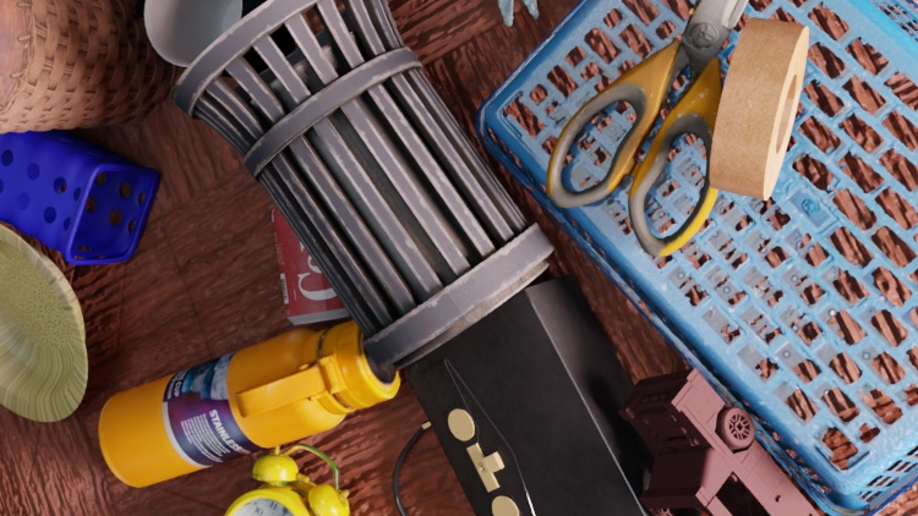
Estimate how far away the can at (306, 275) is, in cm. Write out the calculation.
Opposite edges: (272, 210), (342, 319)
Actual span across the line of sight ≈ 9.6 cm
Span in the image = sqrt((342 - 272)^2 + (319 - 210)^2) = 130 px
Focal length ≈ 1120 px
Distance from the camera = focal length * actual span / span in the image = 1120 * 9.6 / 130 = 82.7 cm
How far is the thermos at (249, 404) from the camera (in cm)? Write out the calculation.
Opposite edges: (110, 471), (396, 370)
Actual span across the line of sight ≈ 22.1 cm
Span in the image = sqrt((396 - 110)^2 + (471 - 370)^2) = 303 px
Distance from the camera = focal length * actual span / span in the image = 1120 * 22.1 / 303 = 81.7 cm
